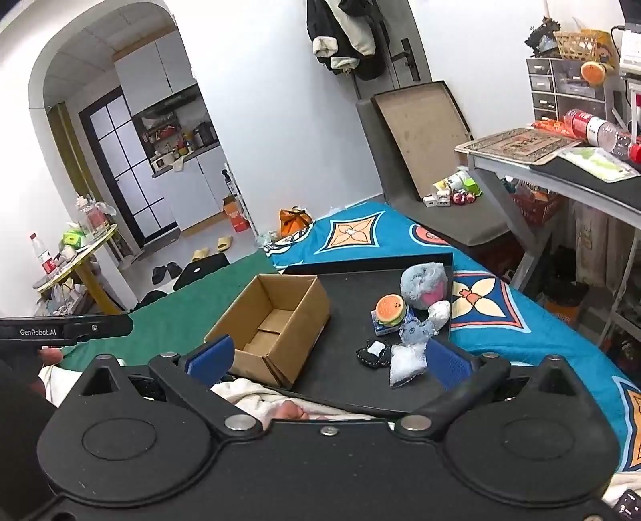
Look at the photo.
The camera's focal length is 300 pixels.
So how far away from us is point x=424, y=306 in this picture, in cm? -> That's 49.1cm.
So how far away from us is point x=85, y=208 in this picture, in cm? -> That's 96.7cm.
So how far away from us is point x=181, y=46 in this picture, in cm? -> That's 206.5cm.
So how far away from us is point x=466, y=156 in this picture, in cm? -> That's 49.8cm.
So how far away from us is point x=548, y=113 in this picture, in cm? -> That's 50.9cm.
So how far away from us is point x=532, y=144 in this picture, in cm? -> That's 45.0cm.
